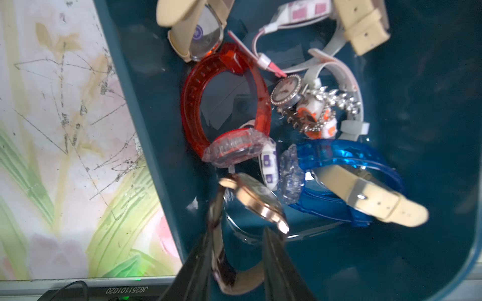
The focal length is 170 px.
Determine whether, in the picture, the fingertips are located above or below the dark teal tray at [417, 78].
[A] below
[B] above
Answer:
A
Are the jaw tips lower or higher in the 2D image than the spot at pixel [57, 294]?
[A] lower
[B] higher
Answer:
B
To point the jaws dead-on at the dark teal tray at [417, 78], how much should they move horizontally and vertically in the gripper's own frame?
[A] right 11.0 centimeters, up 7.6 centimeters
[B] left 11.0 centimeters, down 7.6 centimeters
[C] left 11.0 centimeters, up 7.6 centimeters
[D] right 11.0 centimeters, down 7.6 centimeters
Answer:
A
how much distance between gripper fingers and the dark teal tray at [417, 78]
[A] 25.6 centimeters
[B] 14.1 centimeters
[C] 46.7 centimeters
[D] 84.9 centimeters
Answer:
B
